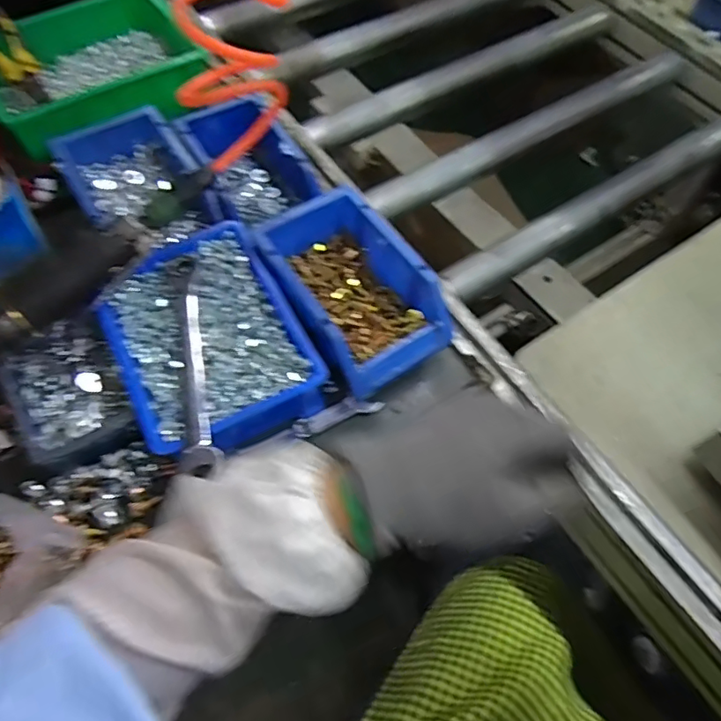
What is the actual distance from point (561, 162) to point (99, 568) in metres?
1.772

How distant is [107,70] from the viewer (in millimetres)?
699

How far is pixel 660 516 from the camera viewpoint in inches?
19.11

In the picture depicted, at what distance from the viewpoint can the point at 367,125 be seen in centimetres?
75.7

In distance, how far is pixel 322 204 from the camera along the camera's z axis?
0.556 m

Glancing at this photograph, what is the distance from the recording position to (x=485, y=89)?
1.447 m

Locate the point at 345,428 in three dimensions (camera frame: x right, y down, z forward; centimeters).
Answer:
(-1.3, 6.0, 49.7)

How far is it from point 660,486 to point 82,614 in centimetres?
45.9

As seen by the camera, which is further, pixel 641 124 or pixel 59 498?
pixel 641 124

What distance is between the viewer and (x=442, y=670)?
535mm

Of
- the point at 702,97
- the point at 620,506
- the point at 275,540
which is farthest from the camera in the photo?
the point at 702,97

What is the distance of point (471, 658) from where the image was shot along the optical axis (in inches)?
21.30

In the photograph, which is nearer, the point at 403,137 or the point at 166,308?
the point at 166,308

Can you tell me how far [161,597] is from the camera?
26.8 cm

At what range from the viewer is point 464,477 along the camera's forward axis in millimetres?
275

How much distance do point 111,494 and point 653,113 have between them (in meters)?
1.823

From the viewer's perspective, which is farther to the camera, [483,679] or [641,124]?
[641,124]

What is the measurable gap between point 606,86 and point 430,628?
74.3 cm

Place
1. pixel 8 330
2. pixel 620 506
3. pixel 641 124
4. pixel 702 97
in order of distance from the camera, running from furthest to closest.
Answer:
pixel 641 124 > pixel 702 97 > pixel 620 506 > pixel 8 330

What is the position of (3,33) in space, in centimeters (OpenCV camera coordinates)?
(-40.2, -36.9, 63.3)

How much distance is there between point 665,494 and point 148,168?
602 mm

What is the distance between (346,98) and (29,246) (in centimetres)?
72.1

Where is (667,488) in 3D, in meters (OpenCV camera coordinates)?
(0.271, 0.113, 0.496)
